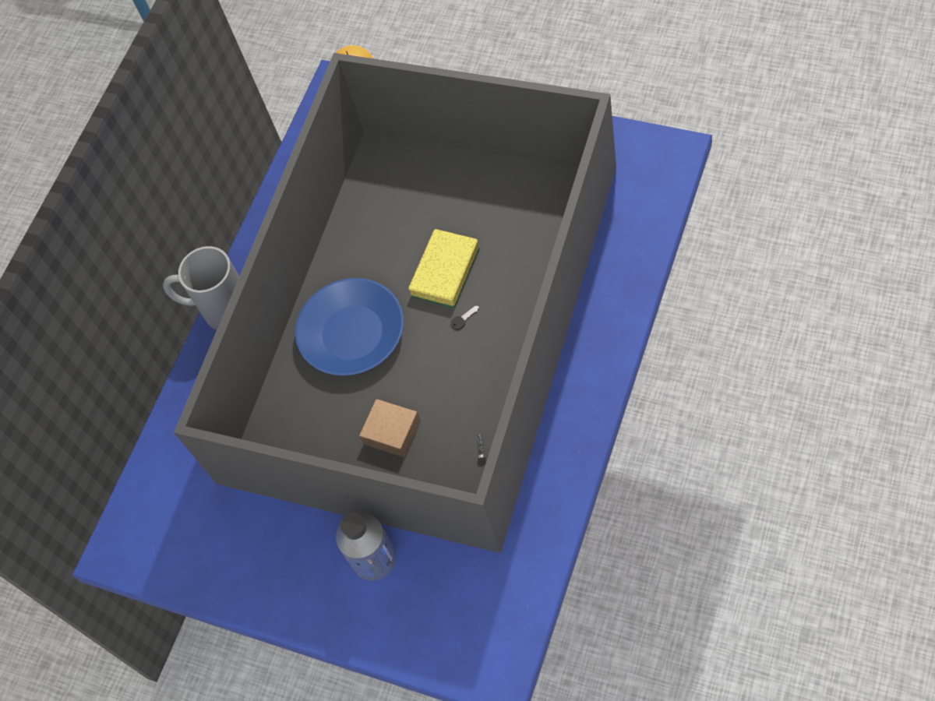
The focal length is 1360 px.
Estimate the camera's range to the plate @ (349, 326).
Around 1.89 metres

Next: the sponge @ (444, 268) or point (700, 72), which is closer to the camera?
The sponge @ (444, 268)

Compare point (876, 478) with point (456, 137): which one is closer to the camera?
Point (456, 137)

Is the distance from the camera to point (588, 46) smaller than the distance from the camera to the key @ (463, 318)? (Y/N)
N

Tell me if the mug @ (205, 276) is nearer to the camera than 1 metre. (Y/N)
N

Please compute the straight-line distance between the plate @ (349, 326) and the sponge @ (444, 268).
Around 0.16 metres

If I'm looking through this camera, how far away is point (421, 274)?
Around 1.89 metres

